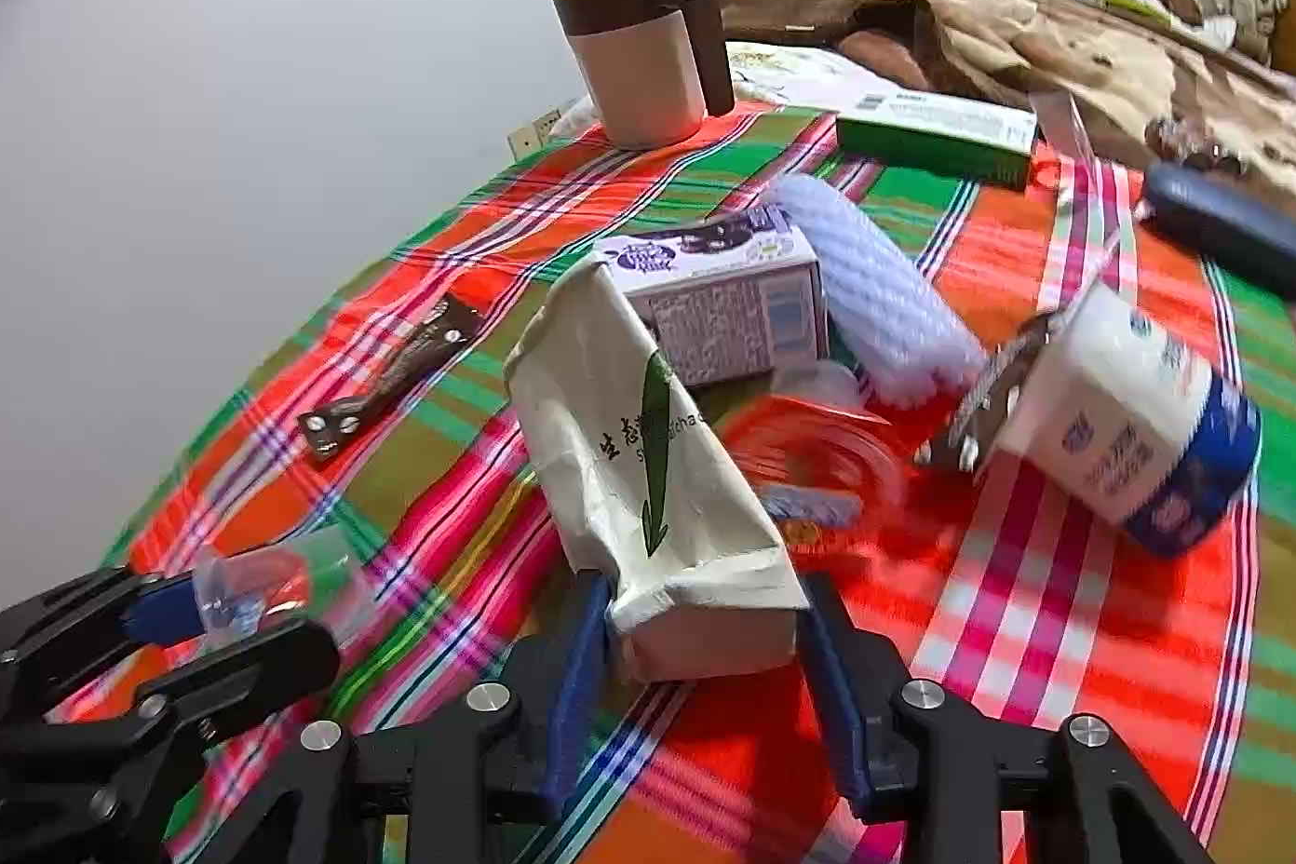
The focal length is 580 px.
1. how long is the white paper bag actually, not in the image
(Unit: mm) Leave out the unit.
87
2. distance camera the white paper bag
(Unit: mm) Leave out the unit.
111
